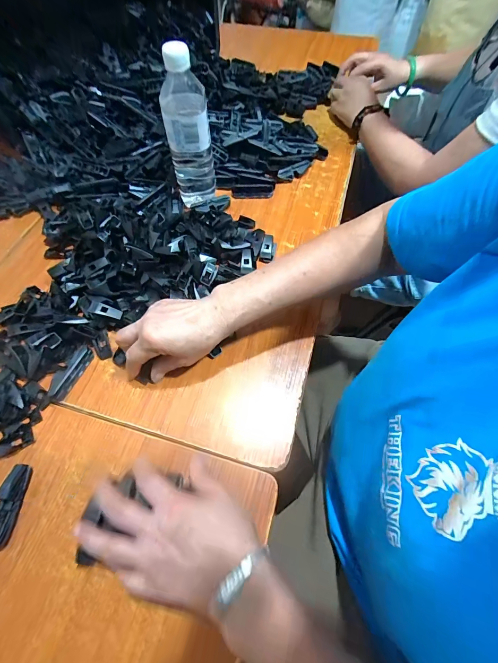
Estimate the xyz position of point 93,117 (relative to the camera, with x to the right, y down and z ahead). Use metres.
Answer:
(-0.287, -0.396, 0.558)

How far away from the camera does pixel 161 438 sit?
1.139 feet

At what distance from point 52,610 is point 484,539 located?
35.7 centimetres

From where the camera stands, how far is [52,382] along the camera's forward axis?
37.8cm

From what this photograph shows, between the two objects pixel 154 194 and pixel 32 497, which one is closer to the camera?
pixel 32 497

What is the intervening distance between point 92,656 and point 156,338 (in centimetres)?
28.1

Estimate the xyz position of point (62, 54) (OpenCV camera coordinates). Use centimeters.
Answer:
(-38.3, -56.8, 61.9)

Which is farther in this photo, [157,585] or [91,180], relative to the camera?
[91,180]

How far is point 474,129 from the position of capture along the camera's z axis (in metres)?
0.420

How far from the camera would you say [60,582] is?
28.6 centimetres

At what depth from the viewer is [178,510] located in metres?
0.261

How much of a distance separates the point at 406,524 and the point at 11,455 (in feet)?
1.306

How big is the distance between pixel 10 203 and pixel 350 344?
2.110 ft

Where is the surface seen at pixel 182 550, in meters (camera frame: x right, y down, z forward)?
(-0.053, 0.178, 0.244)

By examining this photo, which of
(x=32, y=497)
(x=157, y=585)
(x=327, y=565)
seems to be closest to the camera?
(x=157, y=585)

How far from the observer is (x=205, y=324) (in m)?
0.325

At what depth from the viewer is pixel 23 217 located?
0.533 meters

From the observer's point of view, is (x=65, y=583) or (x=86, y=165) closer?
(x=65, y=583)

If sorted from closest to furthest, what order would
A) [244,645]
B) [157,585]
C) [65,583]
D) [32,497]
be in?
[244,645] → [157,585] → [65,583] → [32,497]

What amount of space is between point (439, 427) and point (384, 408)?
0.053m

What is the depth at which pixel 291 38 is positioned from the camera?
3.137 feet

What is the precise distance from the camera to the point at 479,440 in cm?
18.7

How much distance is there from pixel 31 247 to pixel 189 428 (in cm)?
41.8
